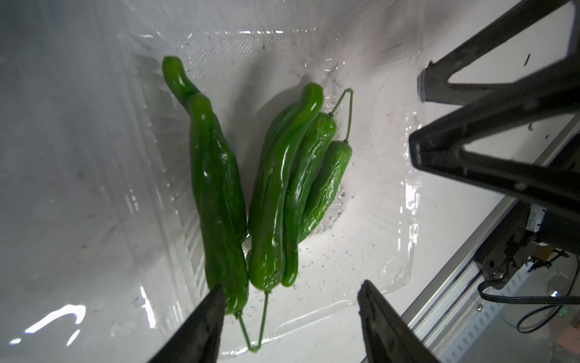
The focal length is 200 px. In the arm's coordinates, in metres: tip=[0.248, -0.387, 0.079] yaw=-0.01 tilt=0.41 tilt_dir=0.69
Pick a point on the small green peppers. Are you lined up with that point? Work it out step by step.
Small green peppers: at (219, 188)
Where the gripper would land: (279, 270)
Offset right in the image ≈ -0.027 m
Offset up in the image ≈ 0.043 m
Image right, in the arm's axes = (cos(yaw), sin(yaw)) = (cos(-0.01), sin(-0.01)) = (1.000, -0.010)
Image up, in the arm's axes = (-sin(yaw), cos(yaw)) = (0.010, 1.000)
Move = offset right · image right + offset up · image up = -0.027 · (1.000, -0.010) + 0.043 · (0.010, 1.000) = (-0.027, 0.043) m
New position = tip + move = (0.248, -0.387) + (-0.027, 0.043) = (0.221, -0.344) m
Distance to move = √((-0.027)² + 0.043²) = 0.051 m
Lined up (within 0.02 m)? 0.051 ≥ 0.02, so no
